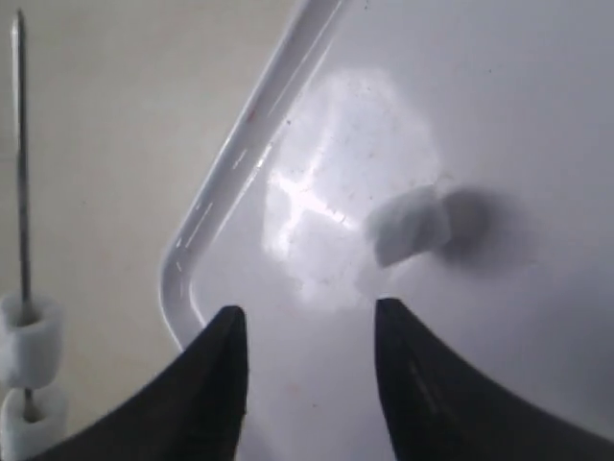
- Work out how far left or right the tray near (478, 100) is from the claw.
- 5.5 cm to the right to line up with the tray near (478, 100).
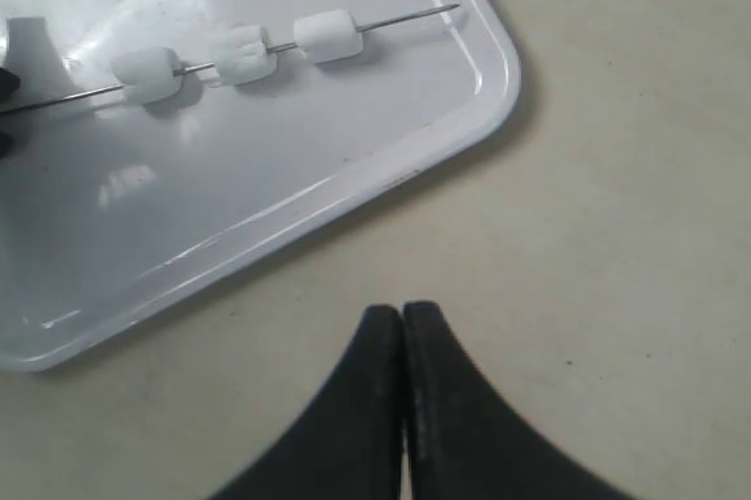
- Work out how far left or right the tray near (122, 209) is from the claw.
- 12.7 cm to the left to line up with the tray near (122, 209).
